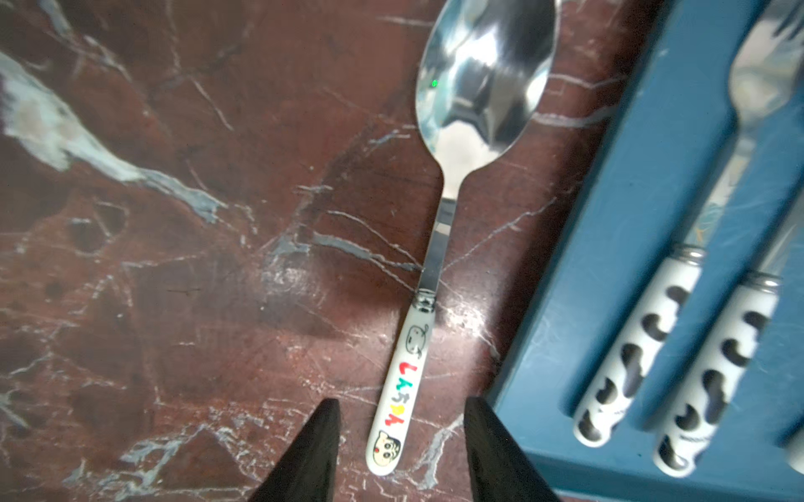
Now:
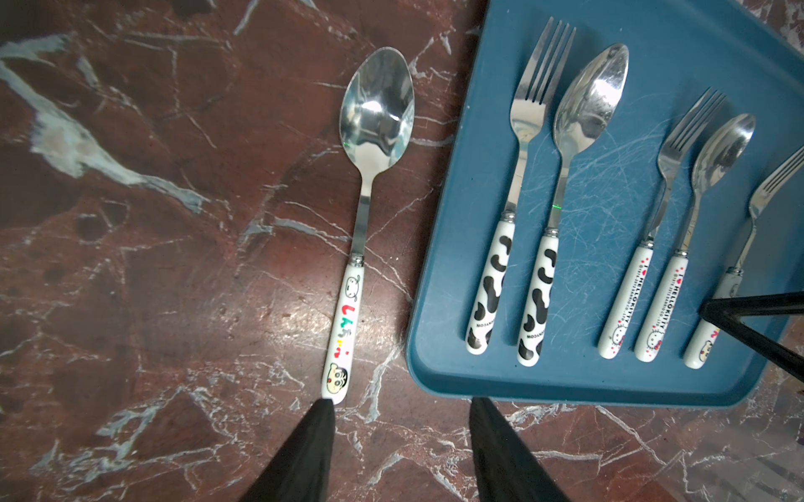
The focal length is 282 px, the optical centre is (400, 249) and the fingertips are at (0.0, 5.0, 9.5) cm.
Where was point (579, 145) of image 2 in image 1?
out of view
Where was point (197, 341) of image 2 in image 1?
[218, 378]
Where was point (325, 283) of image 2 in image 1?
[378, 323]
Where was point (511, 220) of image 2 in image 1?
[695, 261]
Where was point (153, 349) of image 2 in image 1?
[171, 382]
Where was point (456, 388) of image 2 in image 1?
[545, 473]
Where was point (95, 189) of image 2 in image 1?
[85, 187]
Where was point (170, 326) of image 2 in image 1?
[188, 359]
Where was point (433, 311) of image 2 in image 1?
[530, 376]
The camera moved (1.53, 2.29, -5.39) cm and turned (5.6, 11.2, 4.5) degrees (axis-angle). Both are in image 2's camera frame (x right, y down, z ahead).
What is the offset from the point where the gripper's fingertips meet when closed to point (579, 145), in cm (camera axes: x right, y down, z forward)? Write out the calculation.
In image 1: out of view, so can't triangulate
Estimated depth ≈ 17.0 cm
Right of the camera ≈ 10.8 cm
Down from the camera ≈ -5.9 cm
Offset = (right, down, depth) − fingertips = (10.8, -5.9, 17.0) − (0.0, 5.0, 9.5) = (10.8, -10.9, 7.5) cm
Is that point where the fingertips would close? no
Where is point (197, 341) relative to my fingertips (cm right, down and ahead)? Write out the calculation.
In image 1: (218, 378)
Lens distortion: small
Corrected for the turn = (218, 378) rotated by (-5.6, -11.2, -4.5) degrees = (127, 459)
Shift in y = 459 − 341 = 118 px
Pixels from centre = 459 − 249 = 210 px
Depth = (focal length × move down − pixels from centre × move ahead) ÷ shift = (282 × 2.29 − 210 × (-5.39)) ÷ 118 = (645.78 − (-1131.9)) ÷ 118 = 1777.68 ÷ 118 = 15.1 cm
Right of the camera ≈ -11.0 cm
Down from the camera ≈ 4.7 cm
Offset = (right, down, depth) − fingertips = (-11.0, 4.7, 15.1) − (0.0, 5.0, 9.5) = (-11.0, -0.3, 5.6) cm
Is that point where the fingertips would close? no
